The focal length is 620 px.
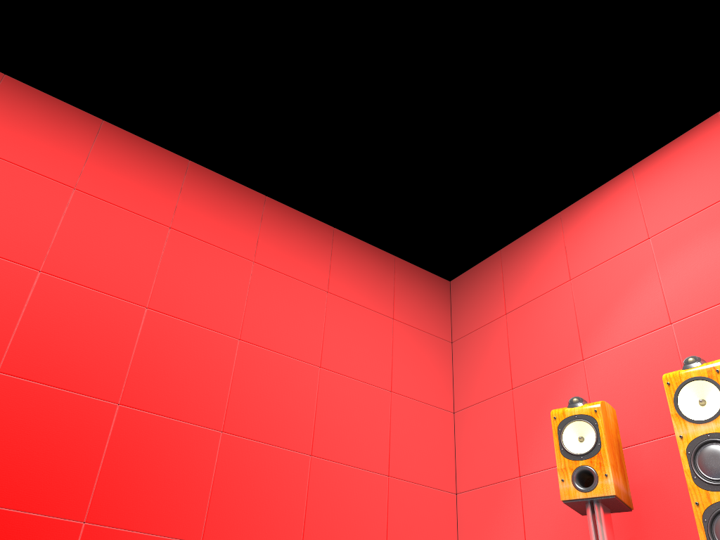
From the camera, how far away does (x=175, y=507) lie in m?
2.72

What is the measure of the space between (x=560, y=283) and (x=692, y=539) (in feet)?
4.92

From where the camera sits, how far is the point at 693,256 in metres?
2.93

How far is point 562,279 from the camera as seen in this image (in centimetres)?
359

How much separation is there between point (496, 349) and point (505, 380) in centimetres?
23

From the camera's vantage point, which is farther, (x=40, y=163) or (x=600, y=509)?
(x=40, y=163)

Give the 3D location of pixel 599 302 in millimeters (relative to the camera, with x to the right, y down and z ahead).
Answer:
(1266, 173, 3298)

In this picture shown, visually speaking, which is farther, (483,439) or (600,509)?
(483,439)

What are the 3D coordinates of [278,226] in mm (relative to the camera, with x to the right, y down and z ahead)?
(-497, -262, 3784)

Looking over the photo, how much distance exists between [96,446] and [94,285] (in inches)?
29.8

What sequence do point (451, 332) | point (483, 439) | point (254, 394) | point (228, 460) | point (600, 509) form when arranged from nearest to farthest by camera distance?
point (600, 509) < point (228, 460) < point (254, 394) < point (483, 439) < point (451, 332)

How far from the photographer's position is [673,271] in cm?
299

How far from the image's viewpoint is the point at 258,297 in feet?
11.4

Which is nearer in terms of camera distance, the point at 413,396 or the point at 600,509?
the point at 600,509

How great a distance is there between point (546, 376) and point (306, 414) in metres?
1.32

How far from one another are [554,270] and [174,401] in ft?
7.32

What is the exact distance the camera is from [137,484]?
105 inches

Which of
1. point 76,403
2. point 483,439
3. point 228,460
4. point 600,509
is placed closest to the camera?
point 600,509

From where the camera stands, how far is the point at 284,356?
3396 millimetres

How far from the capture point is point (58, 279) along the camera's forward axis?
2.87 m

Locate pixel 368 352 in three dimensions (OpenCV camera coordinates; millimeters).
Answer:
(49, 497, 3754)

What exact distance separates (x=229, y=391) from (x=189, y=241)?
2.79 ft

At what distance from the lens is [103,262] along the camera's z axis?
3.03 m
